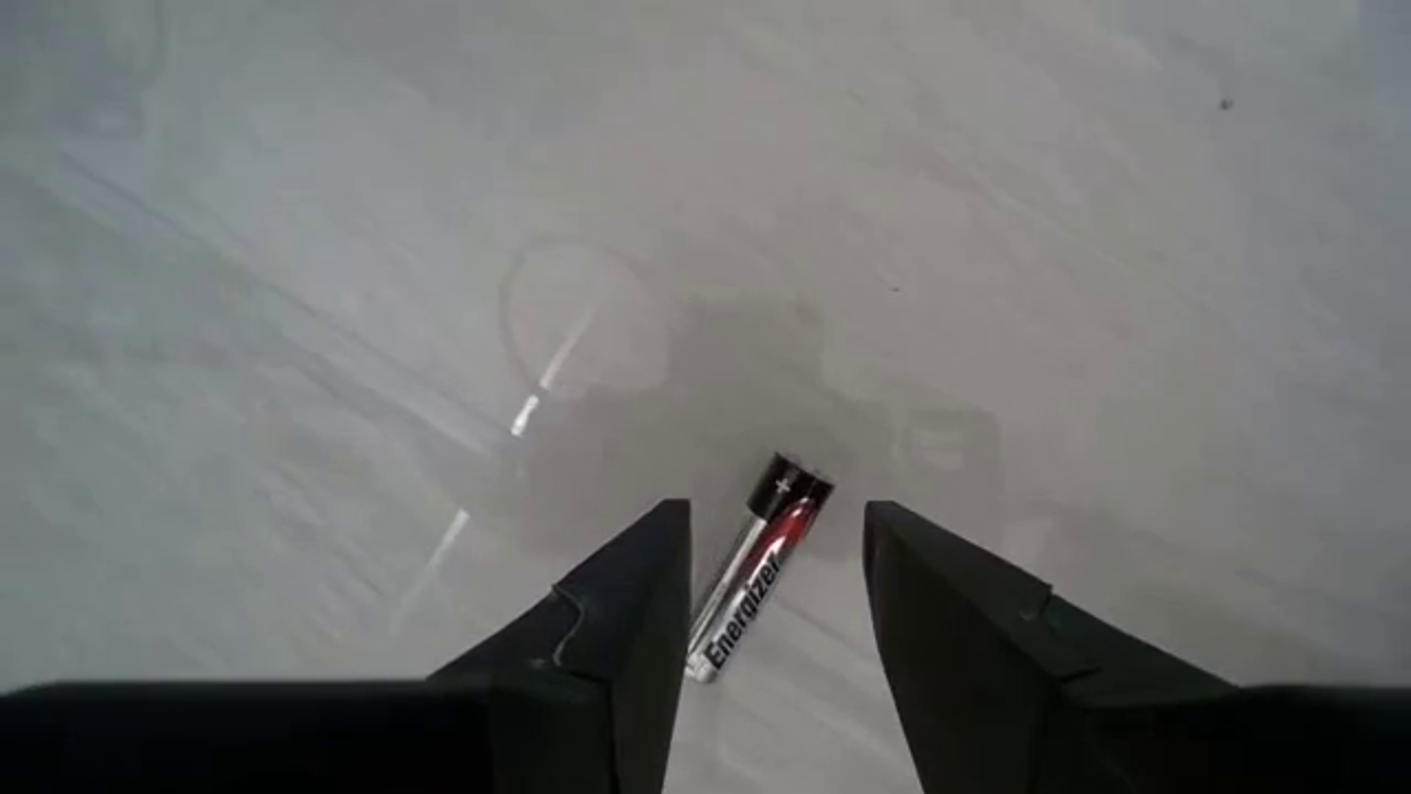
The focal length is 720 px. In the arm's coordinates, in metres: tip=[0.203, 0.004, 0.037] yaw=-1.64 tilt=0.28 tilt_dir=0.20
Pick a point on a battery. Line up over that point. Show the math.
Battery: at (790, 492)
Going straight down, the gripper lands at: (775, 470)
Error right in the picture ~ 0.003 m
Error up in the picture ~ -0.004 m
Picture right, in the arm's axes = (cos(yaw), sin(yaw)) = (cos(-1.64), sin(-1.64)) = (-0.069, -0.998)
Picture up, in the arm's axes = (-sin(yaw), cos(yaw)) = (0.998, -0.069)
Move = error right * picture right + error up * picture up = 0.003 * (-0.069, -0.998) + (-0.004) * (0.998, -0.069) = (-0.004, -0.003) m
New position = tip + move = (0.203, 0.004) + (-0.004, -0.003) = (0.199, 0.001) m
Distance to move = sqrt((-0.004)**2 + (-0.003)**2) = 0.005 m
Lined up already (within 0.02 m)? 0.005 < 0.02, so yes
